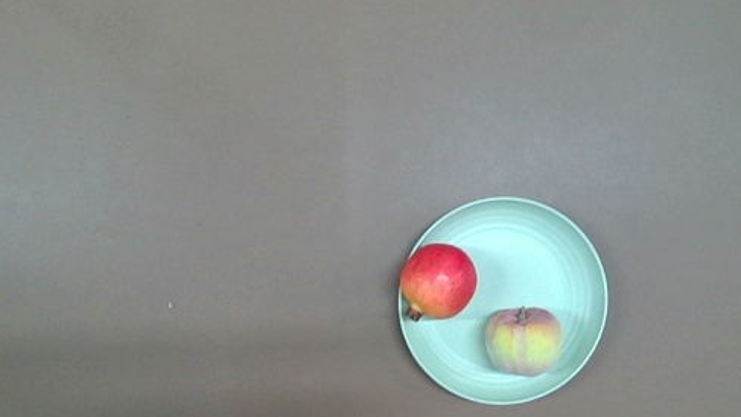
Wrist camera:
Give me the depth of the pomegranate at (440, 271). Report lengths in inches.

23.1 inches.

Before I do anything, I need to know how wide the pomegranate at (440, 271) is. Report lengths in inches.

3.0 inches.

What's the depth of the plate in this frame? Report lengths in inches.

25.5 inches.

